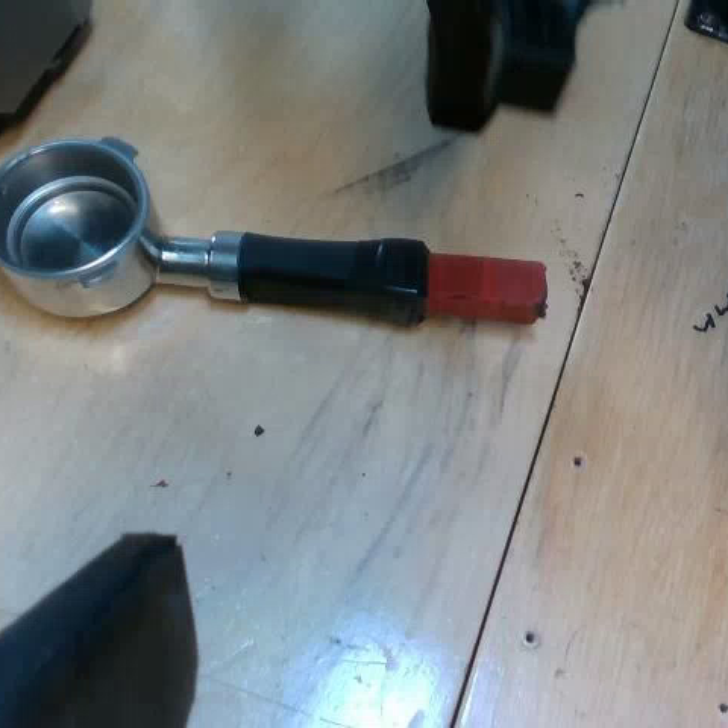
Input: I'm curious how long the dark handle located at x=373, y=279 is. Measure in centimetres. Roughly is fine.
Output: 7 centimetres
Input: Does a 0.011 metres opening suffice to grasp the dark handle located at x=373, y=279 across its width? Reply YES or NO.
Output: NO
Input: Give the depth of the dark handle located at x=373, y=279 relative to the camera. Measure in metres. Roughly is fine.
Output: 0.35 metres
